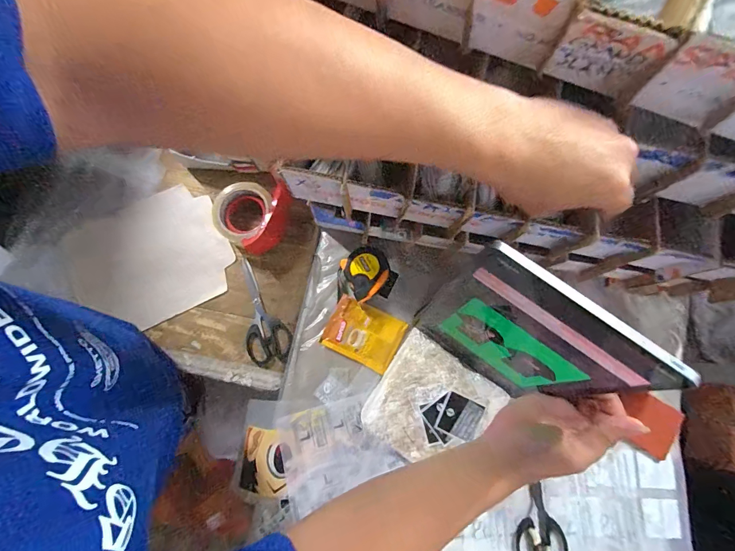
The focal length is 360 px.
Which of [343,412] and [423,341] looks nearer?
[423,341]

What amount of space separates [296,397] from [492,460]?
0.314m

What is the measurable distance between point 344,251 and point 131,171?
1.364ft

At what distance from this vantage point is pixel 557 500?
1.771 ft

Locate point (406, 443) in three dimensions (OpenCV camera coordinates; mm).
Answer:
(47, 202, 435)

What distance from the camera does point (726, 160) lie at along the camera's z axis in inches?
11.28

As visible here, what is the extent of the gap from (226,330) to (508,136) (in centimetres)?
52.5

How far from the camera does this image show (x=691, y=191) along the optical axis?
1.085 feet

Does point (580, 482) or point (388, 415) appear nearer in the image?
point (388, 415)

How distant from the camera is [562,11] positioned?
0.231 m

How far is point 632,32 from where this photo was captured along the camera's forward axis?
218 millimetres

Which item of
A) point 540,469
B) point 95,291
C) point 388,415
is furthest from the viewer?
point 95,291

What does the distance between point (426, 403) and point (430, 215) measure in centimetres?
22.9

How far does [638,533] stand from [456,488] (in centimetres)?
41.6

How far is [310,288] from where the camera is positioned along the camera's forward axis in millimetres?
586

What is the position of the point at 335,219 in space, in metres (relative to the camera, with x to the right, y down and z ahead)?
(-0.042, -0.074, 0.473)

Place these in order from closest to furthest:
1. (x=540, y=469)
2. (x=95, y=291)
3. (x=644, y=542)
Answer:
(x=540, y=469), (x=644, y=542), (x=95, y=291)

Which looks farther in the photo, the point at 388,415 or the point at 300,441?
the point at 300,441

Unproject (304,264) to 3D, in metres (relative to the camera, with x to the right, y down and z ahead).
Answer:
(-0.108, -0.018, 0.615)

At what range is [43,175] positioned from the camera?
0.625m

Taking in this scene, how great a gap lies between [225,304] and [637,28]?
59.0 centimetres

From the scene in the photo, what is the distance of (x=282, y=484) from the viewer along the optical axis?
0.527 metres

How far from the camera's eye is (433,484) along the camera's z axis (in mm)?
334
